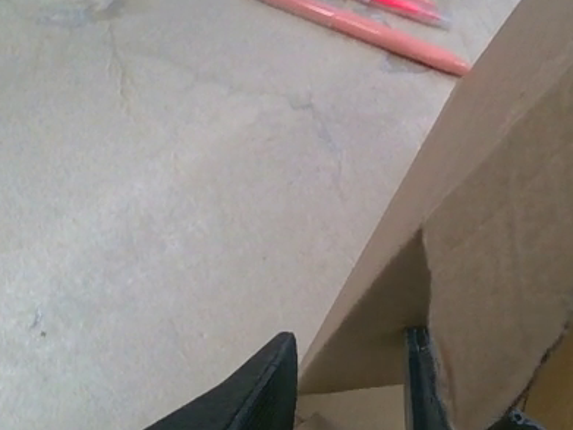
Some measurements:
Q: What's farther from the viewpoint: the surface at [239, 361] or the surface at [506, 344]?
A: surface at [239, 361]
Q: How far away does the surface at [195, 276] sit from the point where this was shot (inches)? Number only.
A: 10.2
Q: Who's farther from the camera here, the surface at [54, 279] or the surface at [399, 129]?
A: surface at [399, 129]
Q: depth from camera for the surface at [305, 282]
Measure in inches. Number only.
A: 10.5
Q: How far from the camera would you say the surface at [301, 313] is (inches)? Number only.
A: 10.2
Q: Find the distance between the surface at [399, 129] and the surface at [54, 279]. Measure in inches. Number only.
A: 7.1
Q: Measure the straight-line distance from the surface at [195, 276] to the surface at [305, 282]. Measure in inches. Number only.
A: 1.8
